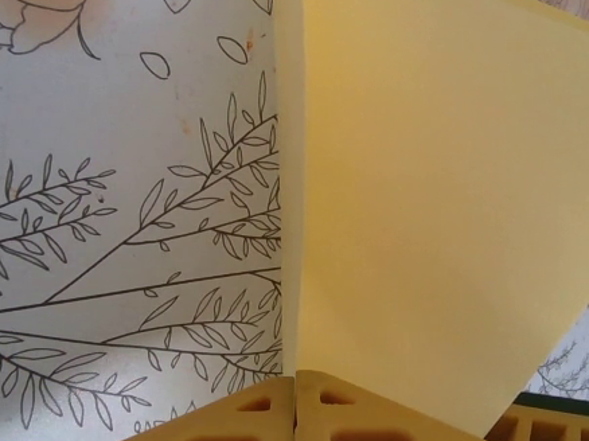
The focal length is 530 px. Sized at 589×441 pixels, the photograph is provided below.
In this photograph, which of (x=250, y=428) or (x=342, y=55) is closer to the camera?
(x=250, y=428)

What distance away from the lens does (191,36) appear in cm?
9.2

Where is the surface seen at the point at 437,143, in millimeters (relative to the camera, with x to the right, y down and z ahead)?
(30, -16, 110)

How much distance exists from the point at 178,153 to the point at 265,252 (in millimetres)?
31

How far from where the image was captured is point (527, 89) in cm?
10.9

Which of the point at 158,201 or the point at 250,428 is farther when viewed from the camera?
the point at 158,201

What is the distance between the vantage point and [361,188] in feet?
0.364

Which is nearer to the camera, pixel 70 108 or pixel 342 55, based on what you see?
pixel 70 108

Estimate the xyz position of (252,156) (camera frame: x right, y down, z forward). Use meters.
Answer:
(-0.009, -0.013, 0.107)

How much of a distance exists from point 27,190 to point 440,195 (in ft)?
0.260

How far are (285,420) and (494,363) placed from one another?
0.239 ft

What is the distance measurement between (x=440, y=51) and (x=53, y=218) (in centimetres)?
7.9

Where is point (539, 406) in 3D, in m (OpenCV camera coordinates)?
(0.062, 0.047, 0.136)

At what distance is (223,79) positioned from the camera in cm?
9.8

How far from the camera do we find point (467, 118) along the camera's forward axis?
0.109 meters

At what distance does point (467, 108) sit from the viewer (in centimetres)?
10.8

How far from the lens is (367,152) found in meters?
0.109

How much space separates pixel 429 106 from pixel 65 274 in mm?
76

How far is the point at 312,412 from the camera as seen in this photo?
7.6cm

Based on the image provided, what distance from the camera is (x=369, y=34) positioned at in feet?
0.340

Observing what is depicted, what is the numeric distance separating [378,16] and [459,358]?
7.9cm
